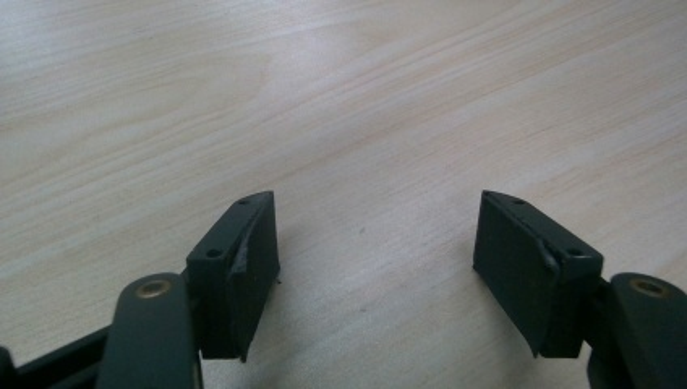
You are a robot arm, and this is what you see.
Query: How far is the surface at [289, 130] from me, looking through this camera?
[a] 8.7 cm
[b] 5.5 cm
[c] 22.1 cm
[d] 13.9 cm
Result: [d] 13.9 cm
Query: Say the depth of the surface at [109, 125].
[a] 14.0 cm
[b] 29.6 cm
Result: [a] 14.0 cm
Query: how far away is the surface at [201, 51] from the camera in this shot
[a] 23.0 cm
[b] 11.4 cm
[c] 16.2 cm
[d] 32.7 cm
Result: [c] 16.2 cm
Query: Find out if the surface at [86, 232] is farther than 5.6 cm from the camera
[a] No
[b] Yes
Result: [b] Yes
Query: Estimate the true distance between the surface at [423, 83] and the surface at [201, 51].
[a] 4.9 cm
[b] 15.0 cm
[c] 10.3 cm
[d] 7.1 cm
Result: [c] 10.3 cm
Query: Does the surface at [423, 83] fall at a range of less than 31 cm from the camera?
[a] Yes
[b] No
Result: [a] Yes
